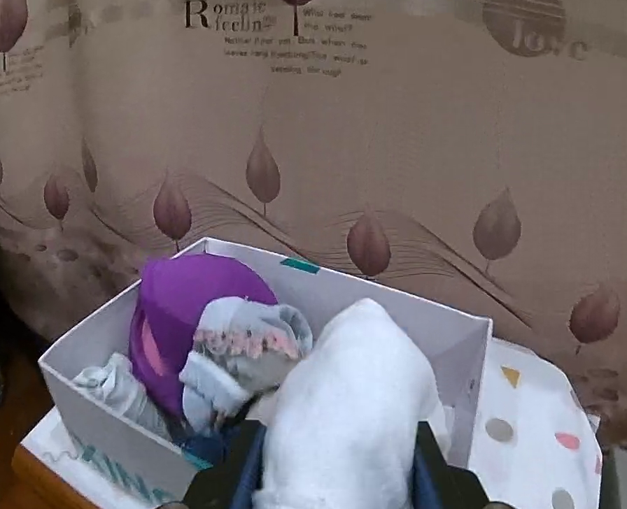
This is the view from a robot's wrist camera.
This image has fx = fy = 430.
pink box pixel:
no pink box in this image
nearer of point <452, 12> and the white shoe box at pixel <111, 421>:
white shoe box at pixel <111, 421>
point <328, 432> vs the purple garment farther:
purple garment
further back: point <504, 274> or the leaf-patterned curtain at pixel <412, 79>:
point <504, 274>
